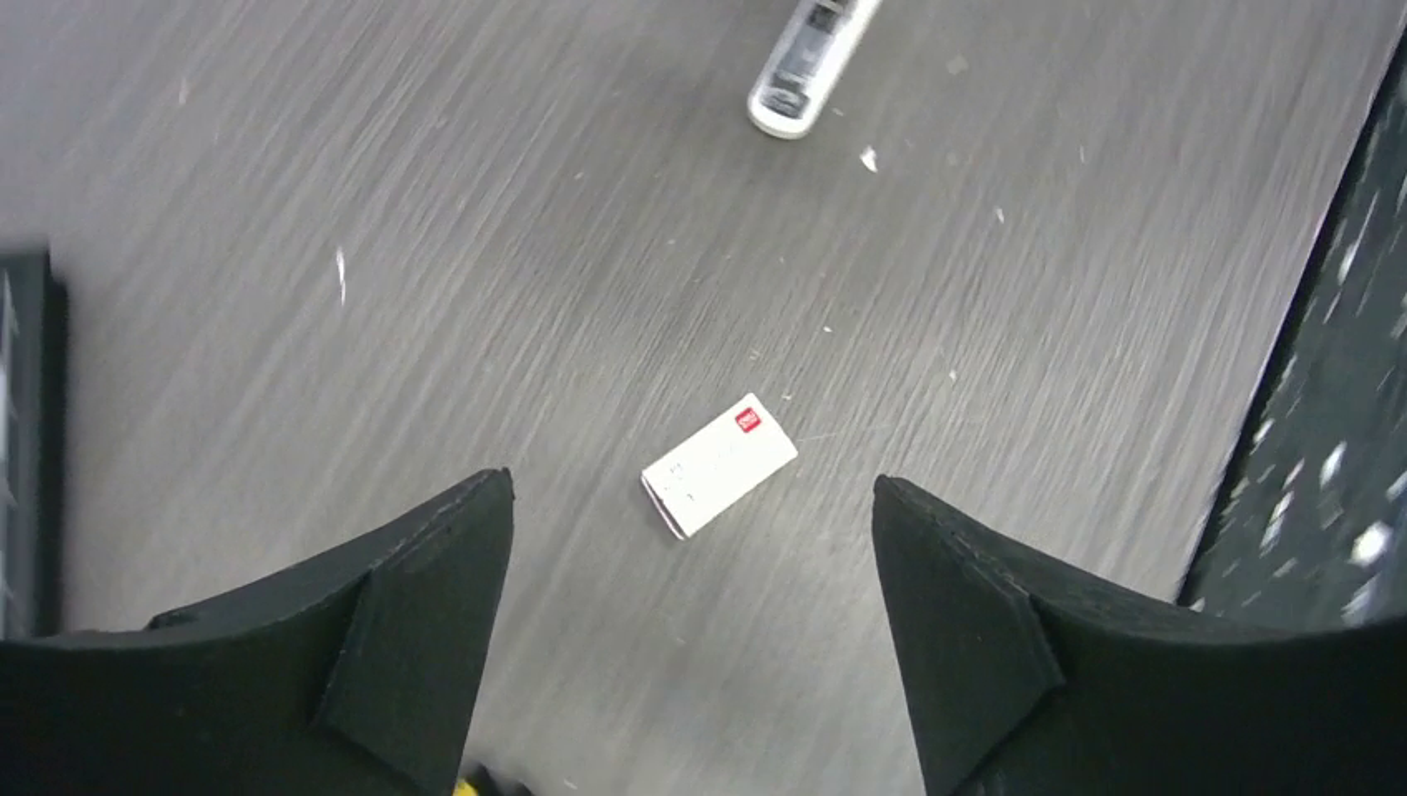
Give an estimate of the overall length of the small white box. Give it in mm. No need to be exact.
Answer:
about 57 millimeters
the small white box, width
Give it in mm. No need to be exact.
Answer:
about 29 millimeters
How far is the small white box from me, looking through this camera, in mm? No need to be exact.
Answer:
about 284 millimeters
